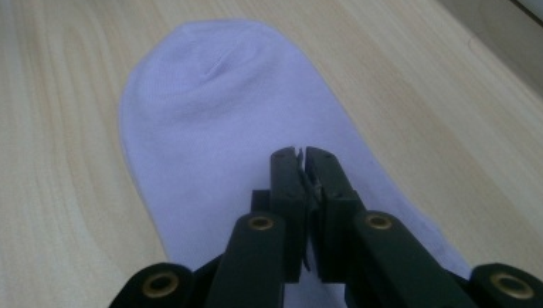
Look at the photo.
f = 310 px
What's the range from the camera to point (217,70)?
Depth: 14 centimeters.
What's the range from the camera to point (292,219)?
Depth: 7 centimeters.
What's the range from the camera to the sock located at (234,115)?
Depth: 13 centimeters.
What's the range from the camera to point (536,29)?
Depth: 14 centimeters.
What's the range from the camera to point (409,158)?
Depth: 12 centimeters.
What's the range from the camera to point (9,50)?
Depth: 14 centimeters.
